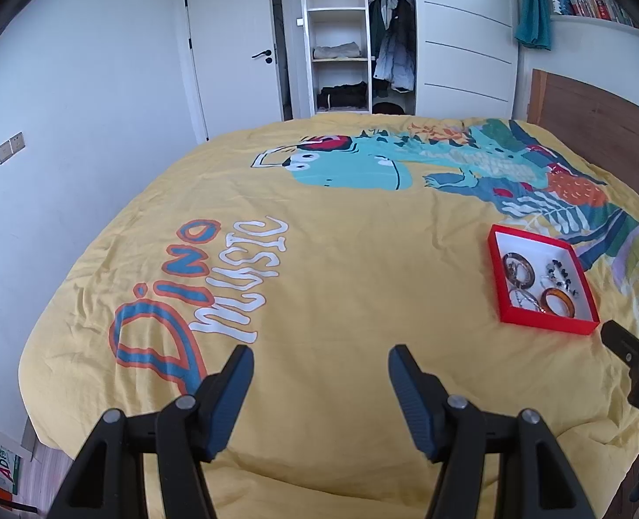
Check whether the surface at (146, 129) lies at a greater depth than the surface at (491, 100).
yes
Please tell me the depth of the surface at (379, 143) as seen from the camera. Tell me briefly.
Looks like 0.87 m.
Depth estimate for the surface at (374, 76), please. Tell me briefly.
Maybe 1.41 m.
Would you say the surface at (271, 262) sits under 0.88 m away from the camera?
yes
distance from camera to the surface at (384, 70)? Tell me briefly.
Looks like 1.36 m.
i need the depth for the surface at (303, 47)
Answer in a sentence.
The surface at (303, 47) sits about 1.26 m away.
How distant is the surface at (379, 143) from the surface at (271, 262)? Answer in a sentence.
It comes to 0.66 m.
